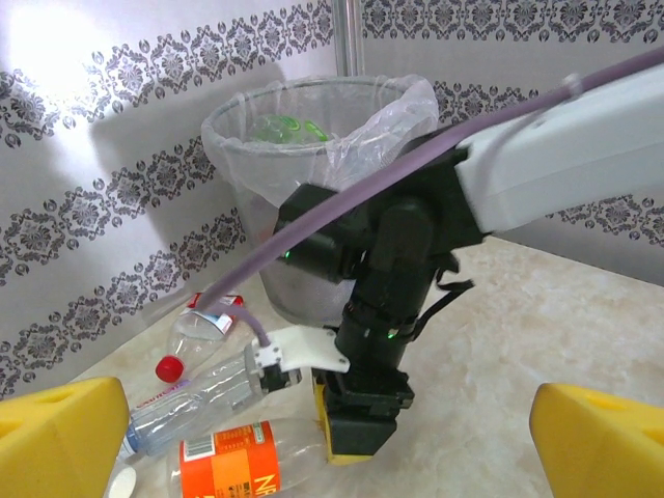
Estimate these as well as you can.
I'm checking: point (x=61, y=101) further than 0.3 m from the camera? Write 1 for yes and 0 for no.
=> 1
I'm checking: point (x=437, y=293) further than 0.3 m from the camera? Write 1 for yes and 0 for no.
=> 1
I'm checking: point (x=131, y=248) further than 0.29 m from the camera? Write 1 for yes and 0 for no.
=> 1
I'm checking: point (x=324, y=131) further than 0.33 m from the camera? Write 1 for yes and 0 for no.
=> 1
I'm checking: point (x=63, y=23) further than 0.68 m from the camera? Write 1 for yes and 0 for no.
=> 0
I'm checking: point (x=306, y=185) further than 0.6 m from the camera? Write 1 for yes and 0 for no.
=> 0
